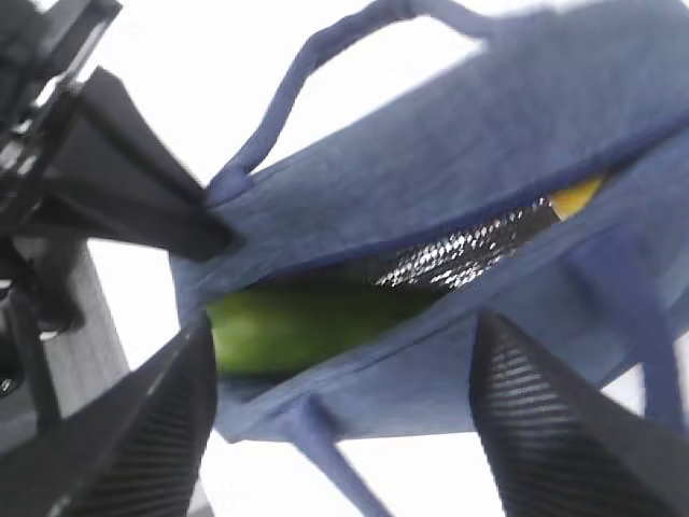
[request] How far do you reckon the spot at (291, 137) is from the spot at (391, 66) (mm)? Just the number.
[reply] 97
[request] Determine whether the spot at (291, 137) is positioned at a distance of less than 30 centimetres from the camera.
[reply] no
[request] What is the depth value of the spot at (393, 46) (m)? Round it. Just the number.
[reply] 0.41
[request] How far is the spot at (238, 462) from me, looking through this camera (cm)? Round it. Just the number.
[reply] 37
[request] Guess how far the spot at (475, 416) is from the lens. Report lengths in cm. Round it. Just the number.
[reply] 12
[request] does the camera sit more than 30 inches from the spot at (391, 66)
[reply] no
